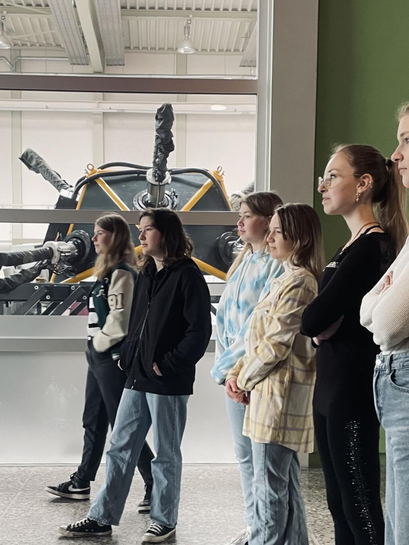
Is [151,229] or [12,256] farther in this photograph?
[12,256]

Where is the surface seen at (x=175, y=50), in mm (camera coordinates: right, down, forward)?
(-193, -1480, 5698)

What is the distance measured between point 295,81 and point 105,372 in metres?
2.38

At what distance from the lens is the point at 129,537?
12.9ft

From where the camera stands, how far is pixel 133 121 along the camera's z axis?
572 cm

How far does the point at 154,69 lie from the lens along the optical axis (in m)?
5.71

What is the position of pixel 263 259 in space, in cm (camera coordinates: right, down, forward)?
(23, -5, 333)

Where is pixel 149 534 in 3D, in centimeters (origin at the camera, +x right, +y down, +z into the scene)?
(-26, 124, 383)

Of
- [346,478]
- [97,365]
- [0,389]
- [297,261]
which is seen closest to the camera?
[346,478]

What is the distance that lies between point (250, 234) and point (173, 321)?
62 cm

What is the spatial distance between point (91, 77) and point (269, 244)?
3049 mm

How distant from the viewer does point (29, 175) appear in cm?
565

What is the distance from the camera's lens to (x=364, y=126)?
222 inches

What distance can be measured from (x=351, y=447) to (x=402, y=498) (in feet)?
1.81

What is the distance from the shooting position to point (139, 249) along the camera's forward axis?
18.0 feet

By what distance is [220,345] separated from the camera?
3.63 meters

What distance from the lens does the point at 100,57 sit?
5.67 metres

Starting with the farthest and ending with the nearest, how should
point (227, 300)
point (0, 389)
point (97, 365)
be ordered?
point (0, 389) → point (97, 365) → point (227, 300)

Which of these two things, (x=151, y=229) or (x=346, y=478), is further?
(x=151, y=229)

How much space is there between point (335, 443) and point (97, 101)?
3800 mm

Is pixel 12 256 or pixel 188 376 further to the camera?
pixel 12 256

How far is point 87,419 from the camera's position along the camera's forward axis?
15.1 feet

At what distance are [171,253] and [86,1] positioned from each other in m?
2.57
